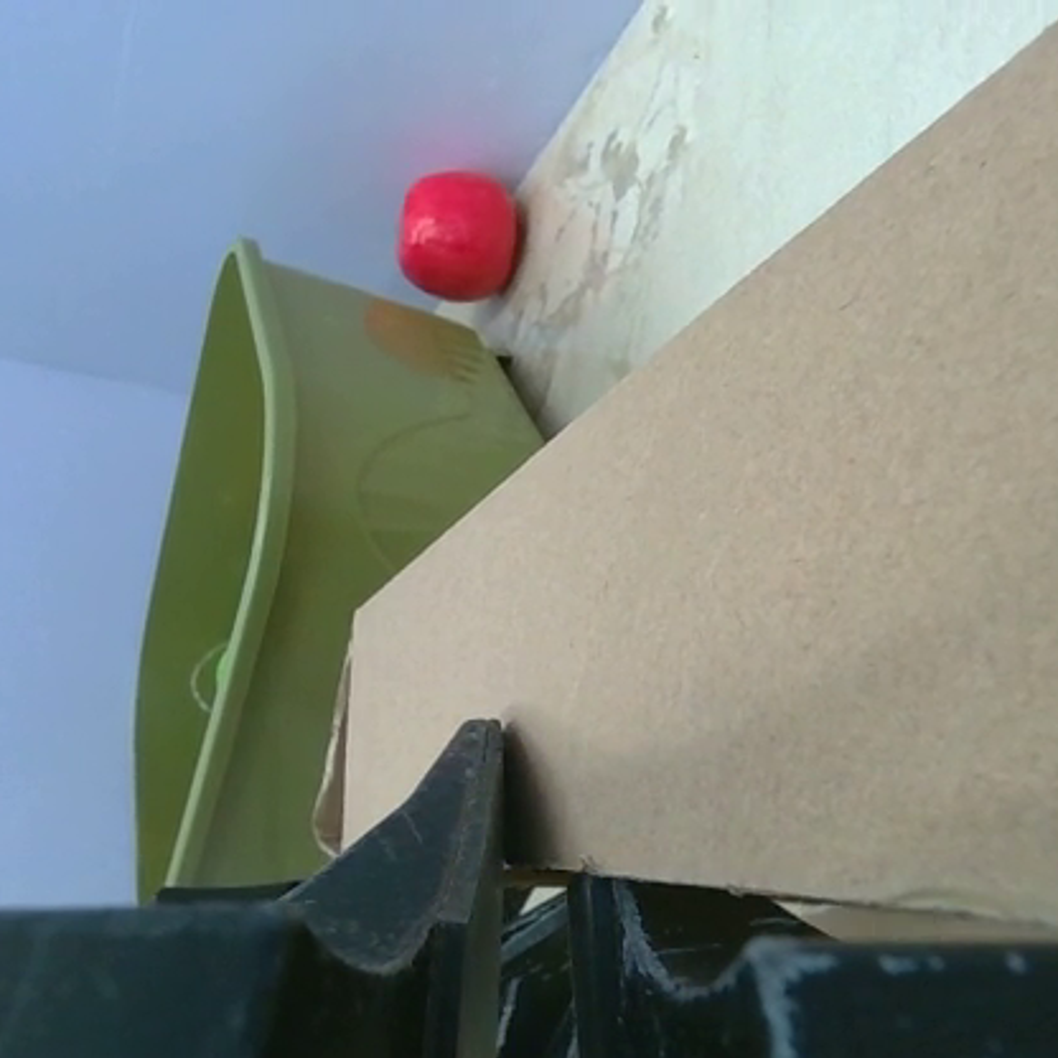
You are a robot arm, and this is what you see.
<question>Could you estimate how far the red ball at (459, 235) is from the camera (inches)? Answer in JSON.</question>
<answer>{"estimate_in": 23.1}</answer>
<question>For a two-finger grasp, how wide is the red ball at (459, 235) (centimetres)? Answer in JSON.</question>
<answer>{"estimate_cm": 7.6}</answer>
